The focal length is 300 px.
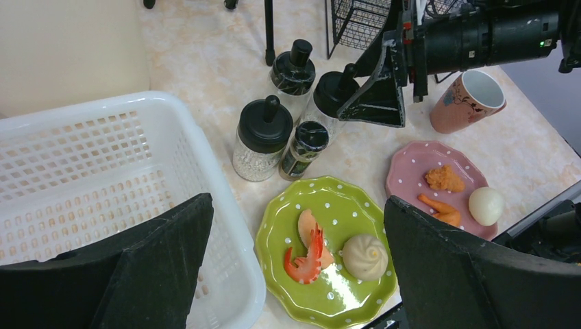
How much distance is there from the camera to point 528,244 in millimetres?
477

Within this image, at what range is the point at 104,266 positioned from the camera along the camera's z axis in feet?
0.22

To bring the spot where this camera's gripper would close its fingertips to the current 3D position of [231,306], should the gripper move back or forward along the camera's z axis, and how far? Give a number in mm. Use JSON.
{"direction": "forward", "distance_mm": 136}

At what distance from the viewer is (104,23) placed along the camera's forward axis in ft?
0.95

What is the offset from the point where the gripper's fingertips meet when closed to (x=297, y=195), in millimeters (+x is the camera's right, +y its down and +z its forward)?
(3, 23, 267)

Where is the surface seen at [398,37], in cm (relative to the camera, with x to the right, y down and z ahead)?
(8.9, -11.0, 25.5)

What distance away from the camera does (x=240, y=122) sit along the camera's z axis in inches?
13.09

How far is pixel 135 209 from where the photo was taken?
1.187ft

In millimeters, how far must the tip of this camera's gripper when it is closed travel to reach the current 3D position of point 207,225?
44

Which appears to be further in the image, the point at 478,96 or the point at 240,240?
the point at 478,96

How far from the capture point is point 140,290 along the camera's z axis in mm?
82

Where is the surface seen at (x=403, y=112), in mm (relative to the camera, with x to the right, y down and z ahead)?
(114, -55, 311)

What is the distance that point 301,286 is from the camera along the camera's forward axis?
1.191ft

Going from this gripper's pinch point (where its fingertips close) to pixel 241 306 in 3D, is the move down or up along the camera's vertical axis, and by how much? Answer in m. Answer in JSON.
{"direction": "down", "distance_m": 0.107}

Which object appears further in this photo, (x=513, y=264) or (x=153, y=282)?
(x=153, y=282)

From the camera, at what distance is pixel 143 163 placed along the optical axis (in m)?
0.38

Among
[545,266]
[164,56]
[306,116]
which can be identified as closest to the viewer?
[545,266]

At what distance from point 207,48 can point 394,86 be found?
1.144 feet

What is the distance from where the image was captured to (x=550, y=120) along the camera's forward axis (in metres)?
0.70

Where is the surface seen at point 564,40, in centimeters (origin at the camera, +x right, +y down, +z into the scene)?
(23.1, -10.6, 25.2)

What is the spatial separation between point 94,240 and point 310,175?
286mm

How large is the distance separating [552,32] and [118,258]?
34.2 cm

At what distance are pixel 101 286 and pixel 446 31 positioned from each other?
32.5 centimetres

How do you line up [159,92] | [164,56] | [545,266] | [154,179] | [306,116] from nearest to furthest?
[545,266] < [159,92] < [154,179] < [306,116] < [164,56]

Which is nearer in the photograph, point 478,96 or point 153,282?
point 153,282

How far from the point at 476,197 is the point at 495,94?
0.18 metres

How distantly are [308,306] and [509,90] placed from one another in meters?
0.67
